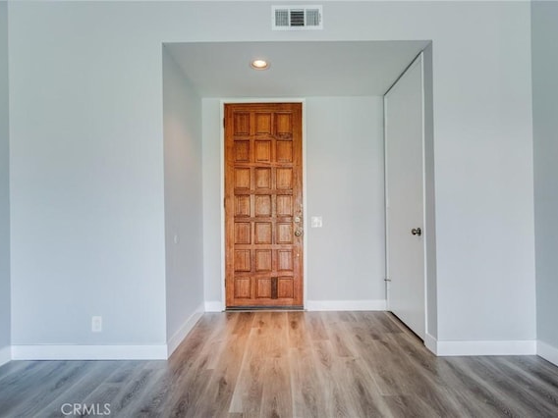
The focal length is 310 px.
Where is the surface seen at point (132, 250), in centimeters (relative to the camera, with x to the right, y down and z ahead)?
(-112, 32, 239)

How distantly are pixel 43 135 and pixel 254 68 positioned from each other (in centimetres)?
179

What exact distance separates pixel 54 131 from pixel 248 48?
1.64 m

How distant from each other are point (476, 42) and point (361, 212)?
1.87 meters

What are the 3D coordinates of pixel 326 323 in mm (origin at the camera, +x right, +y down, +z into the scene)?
(484, 1153, 3069)

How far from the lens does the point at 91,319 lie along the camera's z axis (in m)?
2.40

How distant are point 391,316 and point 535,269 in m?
1.39

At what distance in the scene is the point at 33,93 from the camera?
244cm

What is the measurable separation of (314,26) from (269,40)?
37 cm

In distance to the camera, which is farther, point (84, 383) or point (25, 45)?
point (25, 45)

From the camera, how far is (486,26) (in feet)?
7.63

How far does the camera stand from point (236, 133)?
140 inches

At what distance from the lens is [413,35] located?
2.33 metres

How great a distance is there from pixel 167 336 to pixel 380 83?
10.1ft

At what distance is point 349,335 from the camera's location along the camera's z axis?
2754mm

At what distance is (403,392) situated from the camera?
184 centimetres

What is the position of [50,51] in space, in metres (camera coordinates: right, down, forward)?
(-1.76, -1.22, 2.43)

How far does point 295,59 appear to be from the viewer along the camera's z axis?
103 inches

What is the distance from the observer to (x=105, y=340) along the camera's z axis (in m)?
2.40
